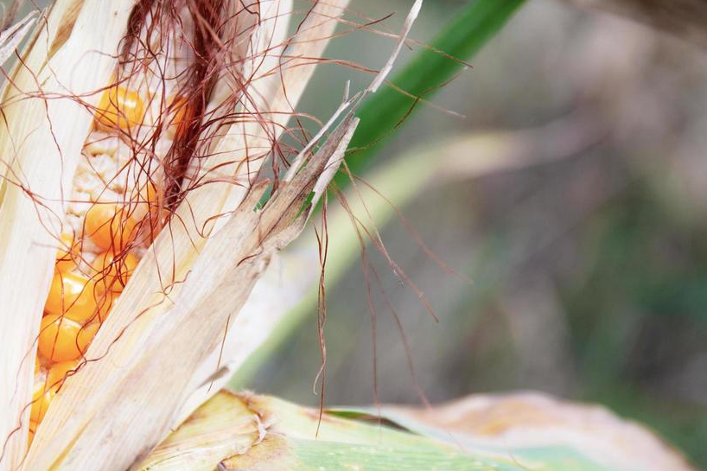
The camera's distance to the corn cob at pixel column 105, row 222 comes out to 205 mm.
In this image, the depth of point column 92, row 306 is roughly 202 mm.
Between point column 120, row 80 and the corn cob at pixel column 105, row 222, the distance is 32 mm.
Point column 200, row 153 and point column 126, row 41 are 34 mm apart.
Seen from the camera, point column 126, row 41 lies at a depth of 215 mm.
